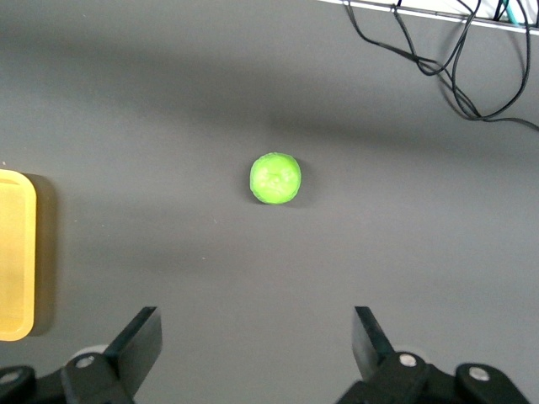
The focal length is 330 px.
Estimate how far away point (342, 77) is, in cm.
48.1
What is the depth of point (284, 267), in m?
0.522
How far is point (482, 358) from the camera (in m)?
0.556
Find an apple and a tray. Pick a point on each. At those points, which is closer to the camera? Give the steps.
Apple: at (275, 178), depth: about 43.0 cm
Tray: at (14, 253), depth: about 50.8 cm
Compare the depths: 43.0 < 50.8
Closer to the camera: apple
